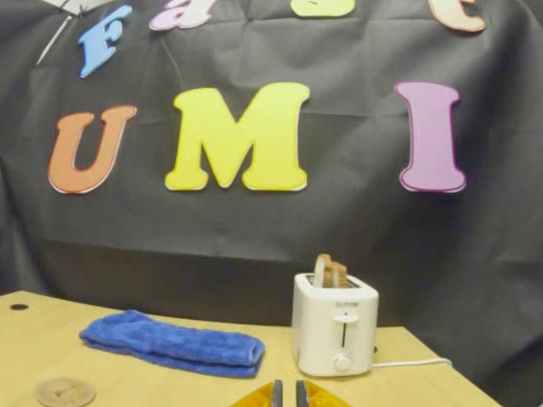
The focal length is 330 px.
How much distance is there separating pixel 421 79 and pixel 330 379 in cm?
79.8

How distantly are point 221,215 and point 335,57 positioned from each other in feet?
1.893

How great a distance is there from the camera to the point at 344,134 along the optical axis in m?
0.735

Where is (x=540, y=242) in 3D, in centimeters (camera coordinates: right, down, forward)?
(64.7, 8.3, 56.8)

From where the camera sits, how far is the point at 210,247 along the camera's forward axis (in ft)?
2.421

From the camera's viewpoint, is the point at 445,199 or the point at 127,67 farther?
the point at 127,67

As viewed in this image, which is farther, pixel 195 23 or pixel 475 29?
pixel 195 23

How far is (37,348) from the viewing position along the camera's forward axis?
0.433m

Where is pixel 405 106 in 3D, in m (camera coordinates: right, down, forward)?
(0.316, -0.275, 0.698)

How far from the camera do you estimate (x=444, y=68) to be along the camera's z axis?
2.266 feet

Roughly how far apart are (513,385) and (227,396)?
0.753 metres

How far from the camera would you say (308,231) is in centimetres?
71.1

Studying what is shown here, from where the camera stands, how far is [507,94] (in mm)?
631

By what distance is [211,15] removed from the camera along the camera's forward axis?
0.925 m

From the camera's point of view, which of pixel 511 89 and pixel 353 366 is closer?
pixel 353 366

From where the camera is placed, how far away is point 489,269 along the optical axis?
1.997ft

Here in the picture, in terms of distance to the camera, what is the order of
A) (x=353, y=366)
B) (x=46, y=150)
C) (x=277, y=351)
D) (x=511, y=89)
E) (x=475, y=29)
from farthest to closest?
(x=46, y=150) → (x=475, y=29) → (x=511, y=89) → (x=277, y=351) → (x=353, y=366)

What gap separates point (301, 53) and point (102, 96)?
65.7 cm

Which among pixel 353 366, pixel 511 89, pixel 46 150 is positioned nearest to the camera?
pixel 353 366

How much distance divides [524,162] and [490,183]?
0.128 m

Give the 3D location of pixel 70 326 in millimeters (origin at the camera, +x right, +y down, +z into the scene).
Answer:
(-476, 301, 585)

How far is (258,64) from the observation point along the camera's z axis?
84.2cm

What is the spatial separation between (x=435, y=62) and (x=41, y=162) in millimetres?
1254
